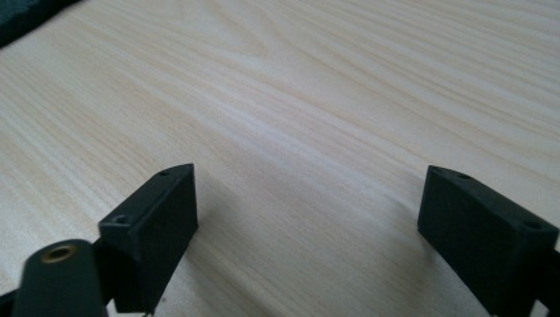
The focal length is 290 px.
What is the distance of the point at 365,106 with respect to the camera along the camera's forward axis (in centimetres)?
12.8

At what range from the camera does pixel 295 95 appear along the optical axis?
0.132 meters

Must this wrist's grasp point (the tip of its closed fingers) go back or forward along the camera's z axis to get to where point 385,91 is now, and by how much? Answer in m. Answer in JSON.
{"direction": "forward", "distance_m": 0.020}

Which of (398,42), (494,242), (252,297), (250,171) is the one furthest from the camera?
(398,42)

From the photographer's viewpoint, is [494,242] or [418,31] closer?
[494,242]

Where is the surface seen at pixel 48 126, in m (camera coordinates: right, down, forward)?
(-0.100, -0.014, 0.124)

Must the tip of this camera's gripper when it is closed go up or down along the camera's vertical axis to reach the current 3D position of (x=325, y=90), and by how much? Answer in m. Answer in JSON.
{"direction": "up", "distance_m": 0.038}

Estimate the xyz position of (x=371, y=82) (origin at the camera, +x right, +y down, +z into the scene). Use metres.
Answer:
(0.044, -0.036, 0.135)

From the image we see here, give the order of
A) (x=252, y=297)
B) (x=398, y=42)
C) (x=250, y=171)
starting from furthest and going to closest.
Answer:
(x=398, y=42) > (x=250, y=171) > (x=252, y=297)

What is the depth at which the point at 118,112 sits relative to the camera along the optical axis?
127 millimetres

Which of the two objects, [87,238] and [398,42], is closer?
[87,238]

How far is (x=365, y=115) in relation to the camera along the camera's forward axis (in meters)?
0.126

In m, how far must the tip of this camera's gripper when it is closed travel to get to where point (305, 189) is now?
0.006

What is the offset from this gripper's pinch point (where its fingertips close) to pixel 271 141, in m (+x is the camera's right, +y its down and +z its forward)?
(-0.012, -0.013, 0.007)

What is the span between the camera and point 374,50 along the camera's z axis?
14.6cm

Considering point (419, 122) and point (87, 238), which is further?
point (419, 122)

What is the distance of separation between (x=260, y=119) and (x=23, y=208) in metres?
0.095

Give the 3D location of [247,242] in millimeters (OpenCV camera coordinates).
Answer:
(-11, 29, 99)

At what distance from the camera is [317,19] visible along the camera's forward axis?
15.8 cm

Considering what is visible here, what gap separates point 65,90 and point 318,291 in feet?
0.465

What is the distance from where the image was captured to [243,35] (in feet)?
0.498

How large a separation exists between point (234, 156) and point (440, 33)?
12.8 centimetres

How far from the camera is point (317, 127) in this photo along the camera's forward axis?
0.403ft

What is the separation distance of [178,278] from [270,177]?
0.047 m

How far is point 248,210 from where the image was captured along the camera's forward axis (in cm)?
10.5

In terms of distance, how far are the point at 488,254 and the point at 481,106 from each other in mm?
92

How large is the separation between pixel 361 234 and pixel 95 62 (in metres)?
0.148
